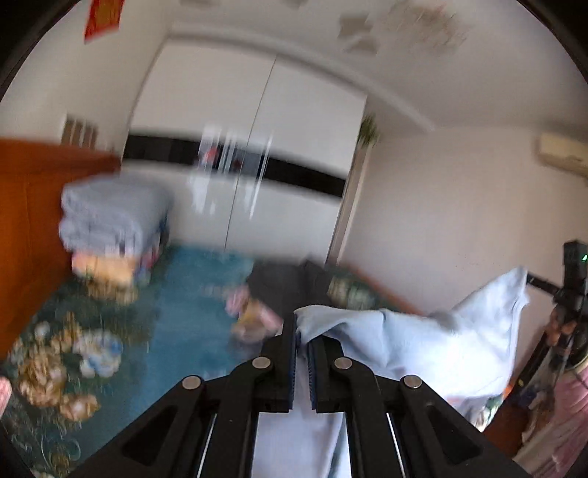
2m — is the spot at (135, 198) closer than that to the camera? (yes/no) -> yes
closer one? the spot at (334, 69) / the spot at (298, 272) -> spot at (298, 272)
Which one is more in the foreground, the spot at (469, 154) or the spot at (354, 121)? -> spot at (469, 154)
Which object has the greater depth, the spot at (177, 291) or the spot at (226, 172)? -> spot at (226, 172)
